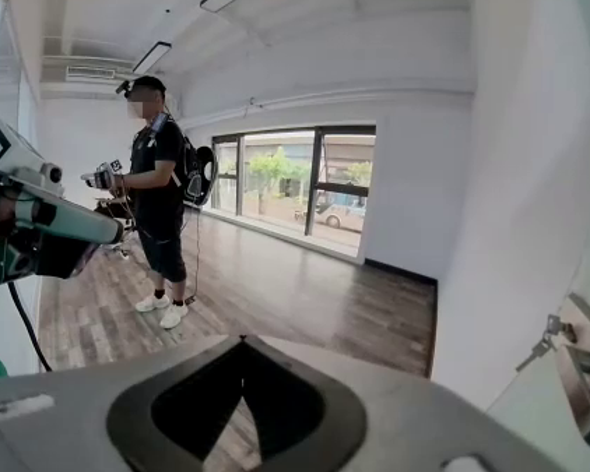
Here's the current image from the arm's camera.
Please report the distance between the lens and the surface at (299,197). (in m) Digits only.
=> 3.397
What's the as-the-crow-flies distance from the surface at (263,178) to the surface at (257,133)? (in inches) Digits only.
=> 32.7
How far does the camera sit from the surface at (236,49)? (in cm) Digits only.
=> 279.3
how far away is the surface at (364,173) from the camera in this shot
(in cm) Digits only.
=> 276.8
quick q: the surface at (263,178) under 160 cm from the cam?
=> No.
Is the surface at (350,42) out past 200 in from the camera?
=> No.
